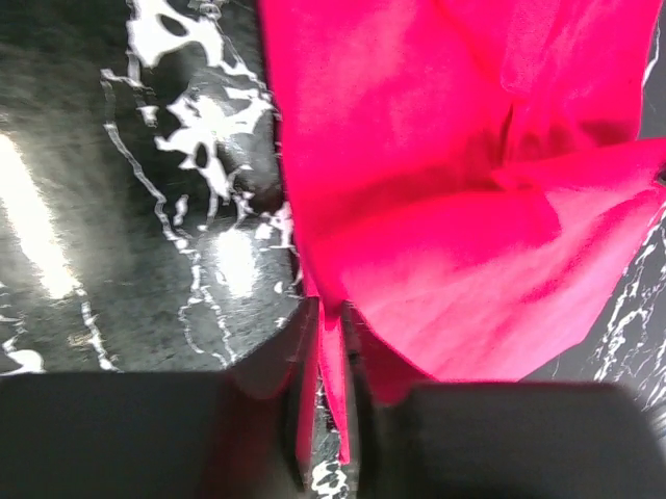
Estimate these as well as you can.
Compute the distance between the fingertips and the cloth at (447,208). 0.083 m
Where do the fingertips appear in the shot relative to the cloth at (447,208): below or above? below
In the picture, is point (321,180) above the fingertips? yes
